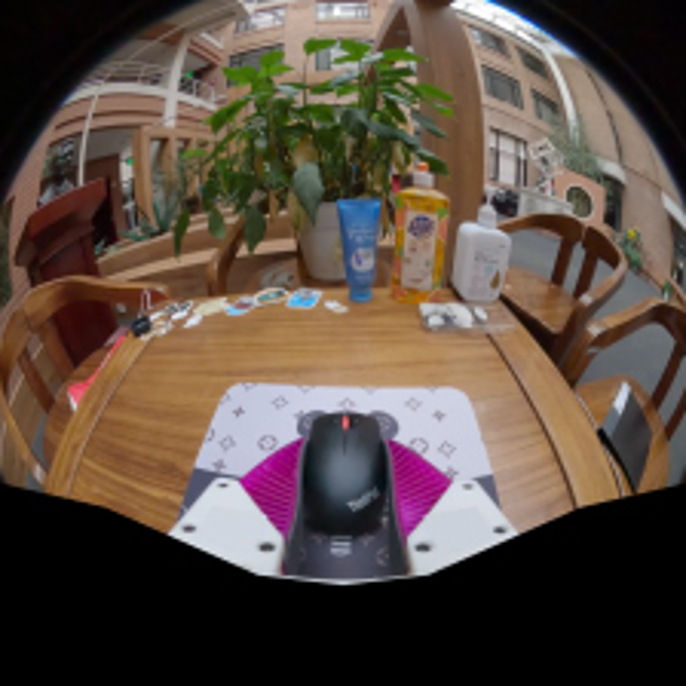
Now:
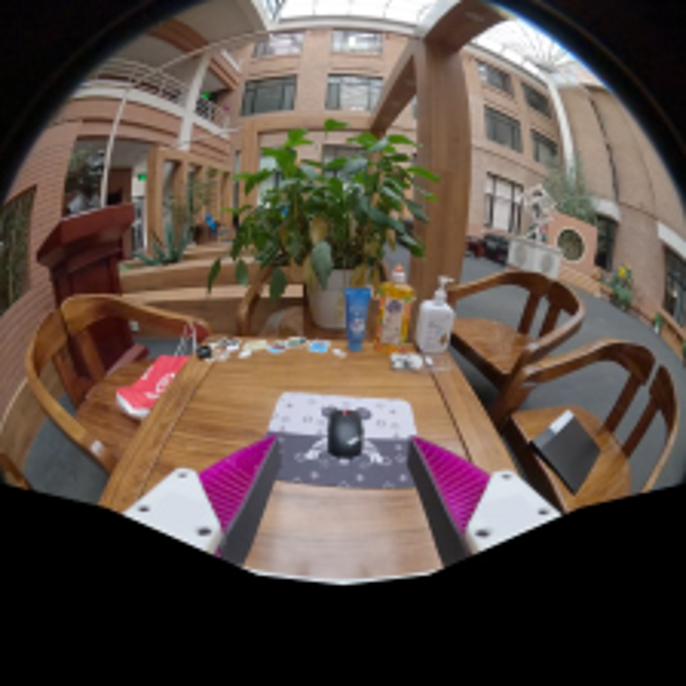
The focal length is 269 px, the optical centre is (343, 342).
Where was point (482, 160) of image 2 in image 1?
[484, 115]
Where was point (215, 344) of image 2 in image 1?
[160, 313]
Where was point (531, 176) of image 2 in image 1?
[535, 132]
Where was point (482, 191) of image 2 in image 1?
[486, 144]
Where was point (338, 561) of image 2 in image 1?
out of view
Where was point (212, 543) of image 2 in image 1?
on the gripper
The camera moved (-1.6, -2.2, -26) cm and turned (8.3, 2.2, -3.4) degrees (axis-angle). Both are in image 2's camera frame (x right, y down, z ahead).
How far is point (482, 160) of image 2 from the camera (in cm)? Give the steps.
In image 1: (484, 115)
Lens distortion: too large to triangulate
Estimated depth ≈ 552.0 cm
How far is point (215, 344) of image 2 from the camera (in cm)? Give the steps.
In image 1: (160, 313)
Lens distortion: too large to triangulate
Estimated depth ≈ 67.6 cm
